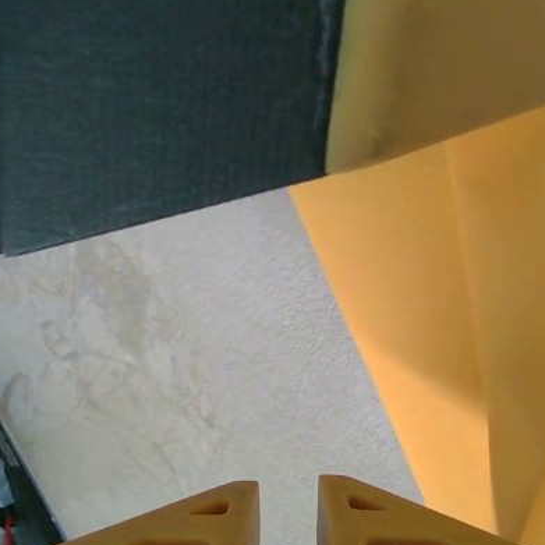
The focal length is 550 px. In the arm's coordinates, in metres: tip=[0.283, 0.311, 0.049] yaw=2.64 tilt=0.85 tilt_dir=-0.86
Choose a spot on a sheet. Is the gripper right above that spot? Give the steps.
Sheet: pixel (540, 322)
Going straight down, the gripper lands at: (422, 435)
Offset right in the picture ~ 0.023 m
Offset up in the picture ~ 0.030 m
Picture right, in the arm's axes = (cos(yaw), sin(yaw)) = (cos(2.64), sin(2.64)) = (-0.877, 0.481)
Picture up, in the arm's axes = (-sin(yaw), cos(yaw)) = (-0.481, -0.877)
Move = offset right * picture right + offset up * picture up = 0.023 * (-0.877, 0.481) + 0.030 * (-0.481, -0.877) = (-0.035, -0.015) m
Target = tip + move = (0.283, 0.311) + (-0.035, -0.015) = (0.248, 0.296) m
Distance to move = sqrt((-0.035)**2 + (-0.015)**2) = 0.038 m
Lined up (within 0.02 m)? 0.038 >= 0.02, so no
